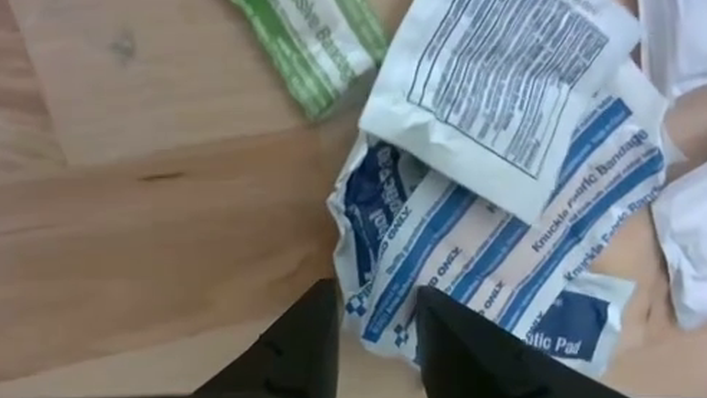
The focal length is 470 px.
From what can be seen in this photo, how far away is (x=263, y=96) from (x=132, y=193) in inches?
1.39

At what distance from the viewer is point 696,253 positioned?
5.65 inches

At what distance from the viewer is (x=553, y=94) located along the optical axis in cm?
10.8

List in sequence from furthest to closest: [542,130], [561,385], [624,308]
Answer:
[624,308] → [542,130] → [561,385]

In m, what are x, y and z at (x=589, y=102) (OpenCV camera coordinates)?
(0.056, -0.023, 0.112)

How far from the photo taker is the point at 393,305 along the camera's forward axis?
0.11 m

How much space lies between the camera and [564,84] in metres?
0.11

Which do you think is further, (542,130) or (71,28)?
(542,130)

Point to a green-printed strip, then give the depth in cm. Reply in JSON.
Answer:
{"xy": [293, 32], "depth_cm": 9.6}

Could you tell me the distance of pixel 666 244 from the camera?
141mm

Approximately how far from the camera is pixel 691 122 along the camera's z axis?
128 millimetres

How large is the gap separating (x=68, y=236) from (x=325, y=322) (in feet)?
0.20

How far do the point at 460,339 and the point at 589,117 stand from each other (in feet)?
0.22

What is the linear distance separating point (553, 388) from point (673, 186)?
10.0 centimetres

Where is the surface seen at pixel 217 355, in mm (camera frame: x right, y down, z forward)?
(-36, 42, 121)

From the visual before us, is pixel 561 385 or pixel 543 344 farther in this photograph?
pixel 543 344

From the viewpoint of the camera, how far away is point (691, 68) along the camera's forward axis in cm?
11.8

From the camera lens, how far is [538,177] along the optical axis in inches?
4.25
